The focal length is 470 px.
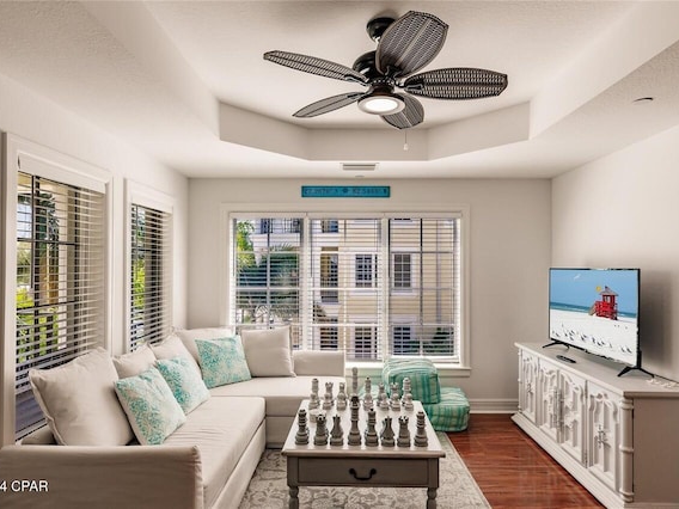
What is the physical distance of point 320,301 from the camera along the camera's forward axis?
16.5 ft

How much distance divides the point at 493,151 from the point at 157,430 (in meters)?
3.10

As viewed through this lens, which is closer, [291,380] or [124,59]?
[124,59]

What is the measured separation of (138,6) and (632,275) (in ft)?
10.8

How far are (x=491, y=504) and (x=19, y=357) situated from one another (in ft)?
9.36

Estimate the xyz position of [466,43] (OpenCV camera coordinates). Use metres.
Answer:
(0.69, -1.15, 2.54)

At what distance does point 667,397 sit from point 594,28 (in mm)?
2136

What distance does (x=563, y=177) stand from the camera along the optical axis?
4.60 meters

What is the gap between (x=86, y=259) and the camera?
314cm

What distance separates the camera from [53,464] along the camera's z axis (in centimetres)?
212

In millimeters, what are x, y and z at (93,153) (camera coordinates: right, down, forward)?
(-1592, -655, 3054)

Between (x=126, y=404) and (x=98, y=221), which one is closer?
(x=126, y=404)

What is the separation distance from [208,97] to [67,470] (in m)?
2.30

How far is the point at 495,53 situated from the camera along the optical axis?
2637 mm

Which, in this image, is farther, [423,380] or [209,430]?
[423,380]

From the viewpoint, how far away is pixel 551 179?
15.9ft

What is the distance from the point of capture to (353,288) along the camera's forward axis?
16.4 ft

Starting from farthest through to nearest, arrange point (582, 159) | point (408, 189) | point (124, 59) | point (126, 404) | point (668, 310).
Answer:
1. point (408, 189)
2. point (582, 159)
3. point (668, 310)
4. point (126, 404)
5. point (124, 59)

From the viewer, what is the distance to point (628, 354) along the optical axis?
122 inches

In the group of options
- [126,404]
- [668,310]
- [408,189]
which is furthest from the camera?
[408,189]

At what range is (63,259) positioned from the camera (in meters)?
2.89

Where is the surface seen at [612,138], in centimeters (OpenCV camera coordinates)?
(194, -83, 330)

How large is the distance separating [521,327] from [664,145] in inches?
91.2
